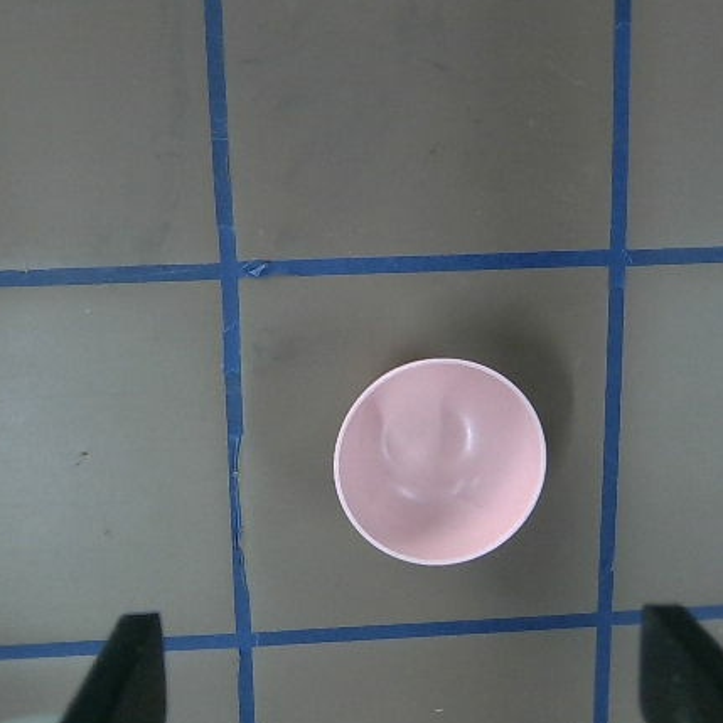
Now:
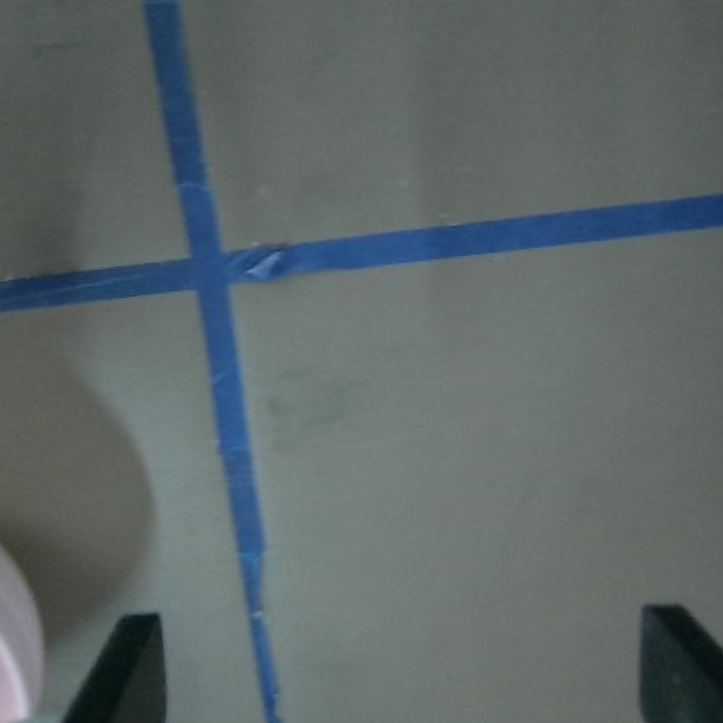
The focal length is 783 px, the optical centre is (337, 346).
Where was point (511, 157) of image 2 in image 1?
[385, 227]
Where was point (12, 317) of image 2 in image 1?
[122, 286]
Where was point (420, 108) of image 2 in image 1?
[342, 199]
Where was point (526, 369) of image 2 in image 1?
[389, 337]
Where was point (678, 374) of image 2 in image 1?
[467, 347]
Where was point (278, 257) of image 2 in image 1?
[266, 266]
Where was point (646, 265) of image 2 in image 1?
[450, 287]
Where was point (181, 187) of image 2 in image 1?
[221, 227]
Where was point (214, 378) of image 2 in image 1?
[225, 329]
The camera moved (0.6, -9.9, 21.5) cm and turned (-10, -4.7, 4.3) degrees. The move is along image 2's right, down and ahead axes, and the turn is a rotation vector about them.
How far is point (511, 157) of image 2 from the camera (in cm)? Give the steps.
Match in image 1: (385, 227)
Lens distortion: small
Without the rotation = (385, 227) rotated by (10, 4.7, -4.3) degrees = (439, 74)
Disparity in y = 74 - 157 = -83 px
Pixels from centre = 74 - 346 = -272 px
Depth = (focal length * move down - pixels from centre * move ahead) / disparity = (783 * (-9.9) - (-272) * 21.5) / (-83) = (-7751.7 - (-5848)) / (-83) = -1903.7 / (-83) = 22.9 cm
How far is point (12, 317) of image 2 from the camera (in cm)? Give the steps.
Match in image 1: (122, 286)
Lens distortion: small
Without the rotation = (122, 286) rotated by (10, 4.7, -4.3) degrees = (176, 162)
Disparity in x = 176 - 12 = 164 px
Pixels from centre = 176 - 337 = -161 px
Depth = (focal length * move right - pixels from centre * move ahead) / disparity = (783 * 0.6 - (-161) * 21.5) / 164 = (469.8 - (-3461.5)) / 164 = 3931.3 / 164 = 24.0 cm
